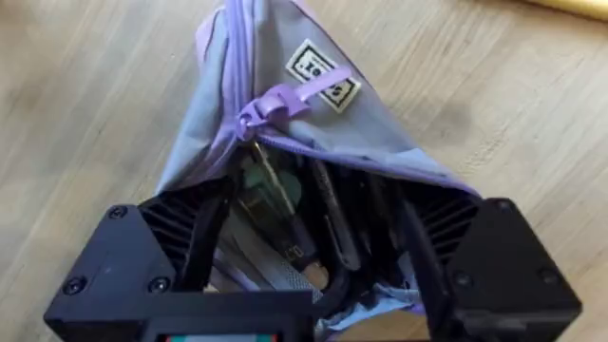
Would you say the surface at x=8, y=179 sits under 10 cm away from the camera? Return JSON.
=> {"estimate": false}
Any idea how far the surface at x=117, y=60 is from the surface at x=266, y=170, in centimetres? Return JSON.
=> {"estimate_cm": 14.1}
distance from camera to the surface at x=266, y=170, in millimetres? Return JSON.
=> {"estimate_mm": 198}
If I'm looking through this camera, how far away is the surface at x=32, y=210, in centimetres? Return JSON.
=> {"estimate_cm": 27.1}
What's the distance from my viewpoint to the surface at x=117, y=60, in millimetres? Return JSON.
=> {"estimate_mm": 243}
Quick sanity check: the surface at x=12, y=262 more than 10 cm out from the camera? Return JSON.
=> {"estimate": true}
